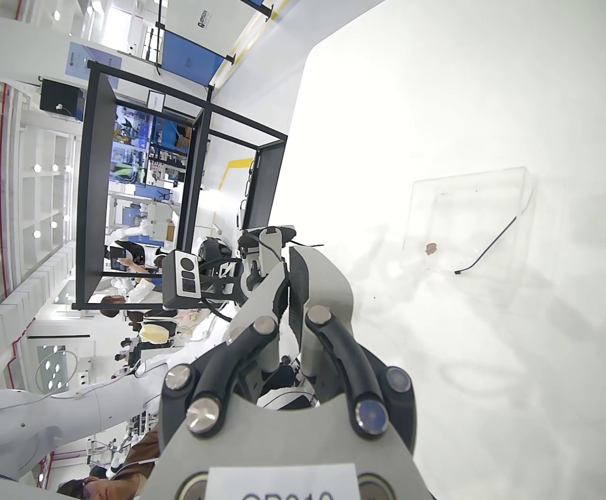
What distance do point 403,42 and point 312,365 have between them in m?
0.452

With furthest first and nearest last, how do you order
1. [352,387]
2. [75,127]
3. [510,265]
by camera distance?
[75,127] → [510,265] → [352,387]

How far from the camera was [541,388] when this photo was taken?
169mm

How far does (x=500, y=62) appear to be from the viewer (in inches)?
8.33

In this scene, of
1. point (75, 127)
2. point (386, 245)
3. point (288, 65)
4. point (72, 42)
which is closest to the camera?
point (386, 245)

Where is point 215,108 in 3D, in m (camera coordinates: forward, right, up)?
(0.835, -0.308, 0.525)

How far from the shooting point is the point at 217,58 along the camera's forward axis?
3396 millimetres

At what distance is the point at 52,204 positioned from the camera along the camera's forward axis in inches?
156.50

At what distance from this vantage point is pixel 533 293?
18.2 cm

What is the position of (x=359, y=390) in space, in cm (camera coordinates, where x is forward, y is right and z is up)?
(6.3, 1.7, -3.9)

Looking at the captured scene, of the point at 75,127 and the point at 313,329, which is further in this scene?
the point at 75,127

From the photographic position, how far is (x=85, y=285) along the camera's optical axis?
0.739 m

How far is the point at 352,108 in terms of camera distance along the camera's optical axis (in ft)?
1.300

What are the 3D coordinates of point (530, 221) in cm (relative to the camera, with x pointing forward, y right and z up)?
(18.8, 20.5, 2.4)

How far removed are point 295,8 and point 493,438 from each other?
312.4 cm

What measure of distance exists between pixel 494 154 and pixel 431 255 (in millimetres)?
121

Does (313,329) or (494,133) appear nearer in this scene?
(313,329)

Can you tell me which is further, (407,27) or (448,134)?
(407,27)

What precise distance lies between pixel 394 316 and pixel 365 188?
19.0cm

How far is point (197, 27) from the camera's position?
2.915 meters

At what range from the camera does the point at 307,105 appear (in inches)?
20.37

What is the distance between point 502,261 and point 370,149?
23.3 cm

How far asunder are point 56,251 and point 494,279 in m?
6.224
